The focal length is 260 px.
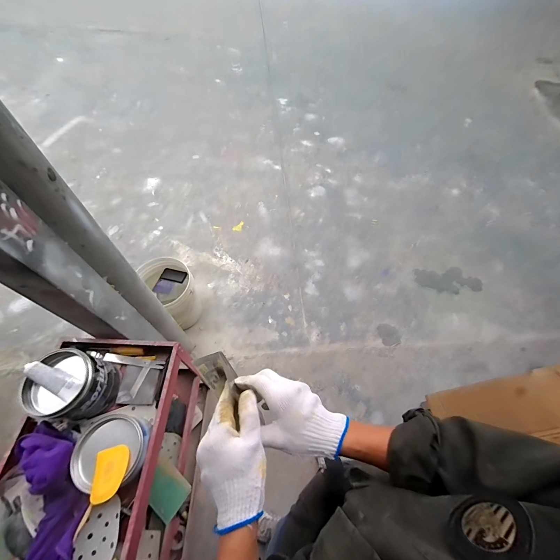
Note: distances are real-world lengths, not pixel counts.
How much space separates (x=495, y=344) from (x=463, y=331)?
0.187m

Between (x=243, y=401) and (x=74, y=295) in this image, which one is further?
(x=74, y=295)

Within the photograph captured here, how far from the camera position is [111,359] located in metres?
0.771

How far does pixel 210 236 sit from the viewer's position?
191.5 centimetres

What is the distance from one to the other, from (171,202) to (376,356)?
1.837 meters

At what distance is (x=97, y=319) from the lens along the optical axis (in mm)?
695

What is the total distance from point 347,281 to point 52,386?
155.1 cm

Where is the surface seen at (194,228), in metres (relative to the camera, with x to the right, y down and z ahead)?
(-0.632, -0.381, 1.946)

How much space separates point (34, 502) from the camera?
0.564 meters

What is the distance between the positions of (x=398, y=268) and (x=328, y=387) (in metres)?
0.920

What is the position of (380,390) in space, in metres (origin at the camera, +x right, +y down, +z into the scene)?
(0.523, 0.578, 1.370)

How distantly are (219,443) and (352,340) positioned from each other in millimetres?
1369

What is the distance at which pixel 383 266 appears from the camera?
179.0 cm

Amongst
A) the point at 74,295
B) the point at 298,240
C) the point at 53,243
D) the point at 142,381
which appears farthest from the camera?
the point at 298,240

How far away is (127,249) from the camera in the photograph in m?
1.816

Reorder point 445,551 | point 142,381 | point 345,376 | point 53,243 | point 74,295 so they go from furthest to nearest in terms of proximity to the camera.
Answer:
point 345,376 → point 142,381 → point 74,295 → point 53,243 → point 445,551

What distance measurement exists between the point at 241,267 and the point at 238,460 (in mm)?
1530

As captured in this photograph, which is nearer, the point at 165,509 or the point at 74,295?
the point at 74,295

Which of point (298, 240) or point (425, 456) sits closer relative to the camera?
point (425, 456)

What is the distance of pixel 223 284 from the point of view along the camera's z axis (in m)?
1.742

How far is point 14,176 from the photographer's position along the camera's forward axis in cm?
48.1

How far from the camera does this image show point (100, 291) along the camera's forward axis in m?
0.687

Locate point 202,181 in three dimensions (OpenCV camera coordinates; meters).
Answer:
(-0.637, -0.809, 2.163)
